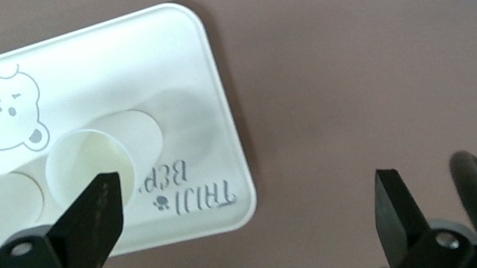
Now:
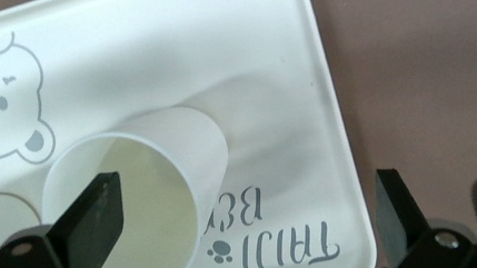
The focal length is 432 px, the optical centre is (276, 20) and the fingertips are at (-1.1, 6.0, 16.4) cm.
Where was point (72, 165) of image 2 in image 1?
[62, 151]
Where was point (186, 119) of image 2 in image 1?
[135, 119]
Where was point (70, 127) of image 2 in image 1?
[59, 125]
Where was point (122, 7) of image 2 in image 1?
[91, 47]
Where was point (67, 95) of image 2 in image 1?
[56, 104]
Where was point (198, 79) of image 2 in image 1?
[141, 92]
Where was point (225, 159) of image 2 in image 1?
[160, 143]
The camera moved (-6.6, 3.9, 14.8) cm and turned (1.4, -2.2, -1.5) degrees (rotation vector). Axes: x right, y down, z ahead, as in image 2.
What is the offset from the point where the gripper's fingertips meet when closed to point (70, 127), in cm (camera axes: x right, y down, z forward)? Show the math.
Match in image 1: (59, 125)
Lens distortion: small
With the camera's turn undone = (59, 125) rotated by (-1.4, 2.2, 1.5) degrees = (75, 129)
Disparity in x = 75 - 70 = 5 px, too small to triangulate
Depth ≈ 28.2 cm
Right of the camera ≈ -13.6 cm
Down from the camera ≈ 7.0 cm
From the fingertips = (right, down, depth) - fingertips = (-13.6, 7.0, 28.2) - (-1.1, 6.0, 16.4) = (-12.5, 1.0, 11.8) cm
If I closed now, would that point be between the fingertips? no
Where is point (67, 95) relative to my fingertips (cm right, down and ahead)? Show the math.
Match in image 1: (56, 104)
Lens distortion: small, but the shift is too small to rely on once the turn is undone
Depth ≈ 28.0 cm
Right of the camera ≈ -13.7 cm
Down from the camera ≈ 4.9 cm
From the fingertips = (right, down, depth) - fingertips = (-13.7, 4.9, 28.0) - (-1.1, 6.0, 16.4) = (-12.6, -1.1, 11.6) cm
If I closed now, would that point be between the fingertips? no
